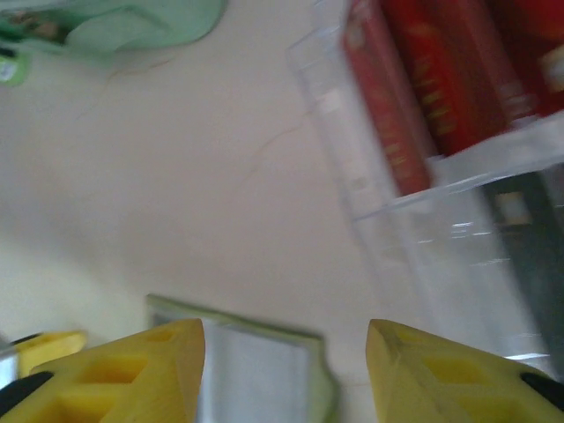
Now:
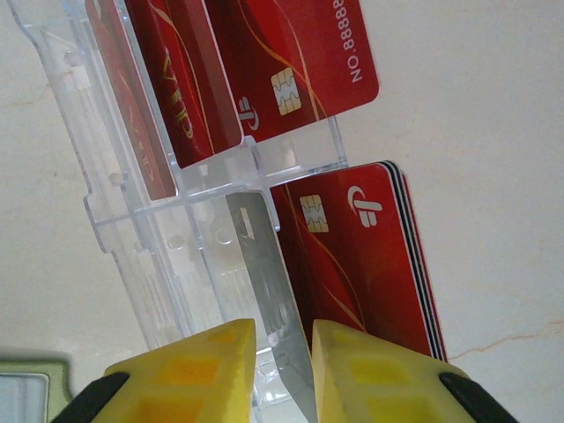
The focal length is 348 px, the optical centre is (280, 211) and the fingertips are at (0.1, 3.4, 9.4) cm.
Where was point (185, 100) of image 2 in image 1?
[448, 98]
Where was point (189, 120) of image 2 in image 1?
[452, 115]
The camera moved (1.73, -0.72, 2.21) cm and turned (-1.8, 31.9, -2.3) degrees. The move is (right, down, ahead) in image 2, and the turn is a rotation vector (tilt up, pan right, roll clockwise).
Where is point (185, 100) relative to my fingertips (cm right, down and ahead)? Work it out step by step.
Same point in image 1: (448, 98)
Lens distortion: small
Without the rotation = (448, 98) rotated by (1.8, -31.9, 2.3) degrees = (247, 100)
Disparity in x = 247 - 185 = 62 px
Pixels from centre = 247 - 280 = -33 px
Depth = (focal length × move right - pixels from centre × move ahead) / disparity = (348 × 1.73 - (-33) × 2.21) / 62 = (602.04 - (-72.93)) / 62 = 674.97 / 62 = 10.9 cm
Right of the camera = (x - centre x) × depth / focal length = (185 - 280) × 10.9 / 348 = -3.0 cm
Down from the camera = (y - centre y) × depth / focal length = (100 - 211) × 10.9 / 348 = -3.5 cm
From the fingertips = (right, down, depth) - fingertips = (-3.0, -3.5, 10.9) - (0.1, 3.4, 9.4) = (-3.1, -6.9, 1.5) cm
Between the fingers? no
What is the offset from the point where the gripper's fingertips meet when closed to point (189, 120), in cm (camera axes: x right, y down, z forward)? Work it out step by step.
Same point in image 1: (452, 115)
Lens distortion: small
Without the rotation = (452, 115) rotated by (1.8, -31.9, 2.3) degrees = (250, 116)
Disparity in x = 250 - 189 = 61 px
Pixels from centre = 250 - 280 = -30 px
Depth = (focal length × move right - pixels from centre × move ahead) / disparity = (348 × 1.73 - (-30) × 2.21) / 61 = (602.04 - (-66.3)) / 61 = 668.34 / 61 = 11.0 cm
Right of the camera = (x - centre x) × depth / focal length = (189 - 280) × 11.0 / 348 = -2.9 cm
Down from the camera = (y - centre y) × depth / focal length = (120 - 211) × 11.0 / 348 = -2.9 cm
From the fingertips = (right, down, depth) - fingertips = (-2.9, -2.9, 11.0) - (0.1, 3.4, 9.4) = (-3.0, -6.3, 1.6) cm
Between the fingers? no
